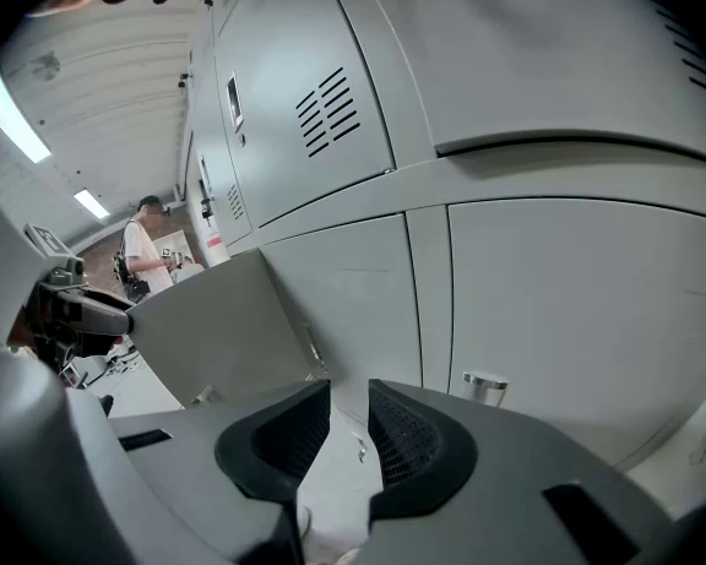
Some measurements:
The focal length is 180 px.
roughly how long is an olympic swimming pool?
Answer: an olympic swimming pool is 50 metres long.
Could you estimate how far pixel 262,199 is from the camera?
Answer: About 25.2 centimetres.
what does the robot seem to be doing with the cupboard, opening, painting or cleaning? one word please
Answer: opening
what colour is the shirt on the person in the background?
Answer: white
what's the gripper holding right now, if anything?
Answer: nothing, it's empty
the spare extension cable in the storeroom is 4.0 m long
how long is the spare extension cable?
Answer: 4.0 m
